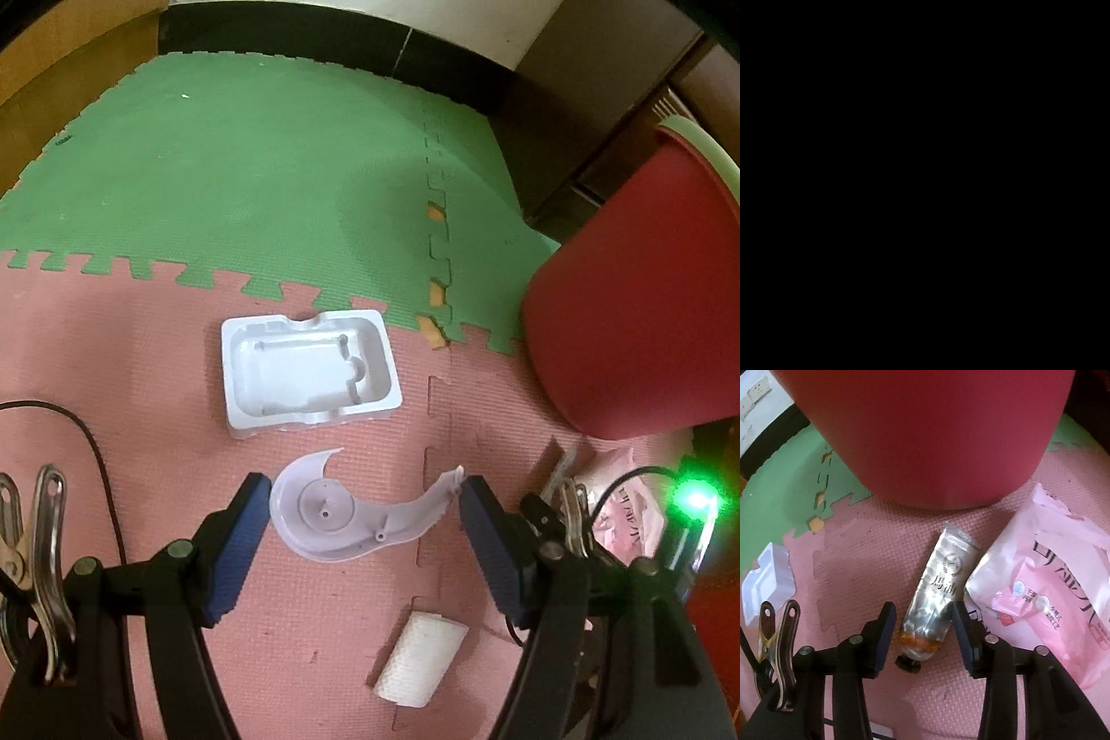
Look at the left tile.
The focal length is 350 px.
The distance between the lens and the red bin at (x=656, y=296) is 16cm.
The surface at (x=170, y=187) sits 27cm from the camera.
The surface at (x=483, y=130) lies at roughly 49cm from the camera.
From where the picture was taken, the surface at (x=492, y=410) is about 29cm away.
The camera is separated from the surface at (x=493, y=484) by 27cm.
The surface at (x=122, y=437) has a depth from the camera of 20cm.
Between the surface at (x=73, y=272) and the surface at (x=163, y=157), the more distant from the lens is the surface at (x=163, y=157).
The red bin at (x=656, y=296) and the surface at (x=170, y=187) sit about 42cm from each other.
